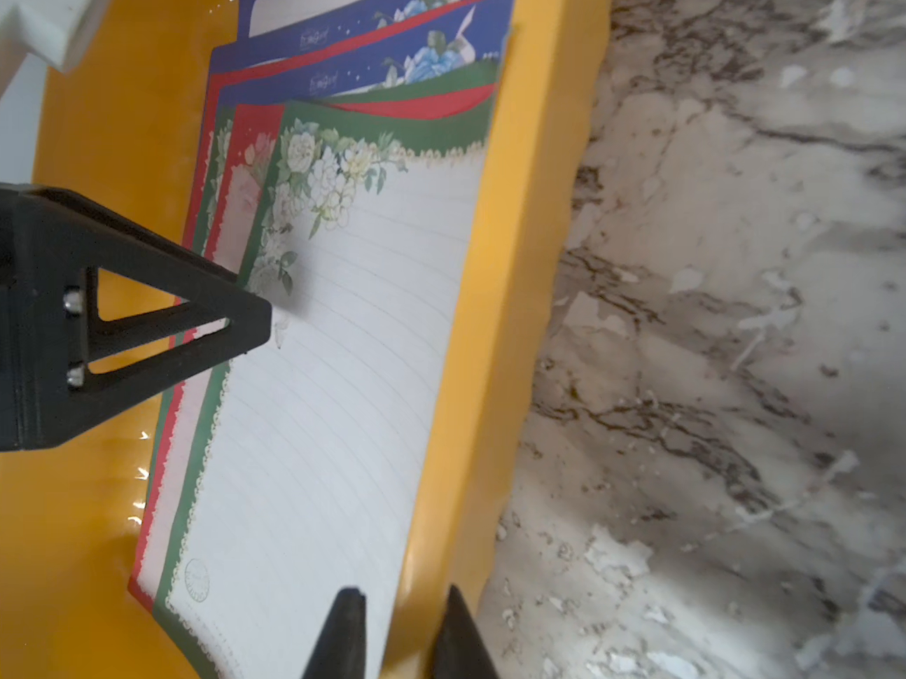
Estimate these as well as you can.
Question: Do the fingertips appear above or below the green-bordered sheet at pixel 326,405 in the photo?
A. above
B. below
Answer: B

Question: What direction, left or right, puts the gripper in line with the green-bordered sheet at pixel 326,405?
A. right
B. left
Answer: B

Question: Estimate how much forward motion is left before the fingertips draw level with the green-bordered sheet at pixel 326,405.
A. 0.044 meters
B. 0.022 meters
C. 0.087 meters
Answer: C

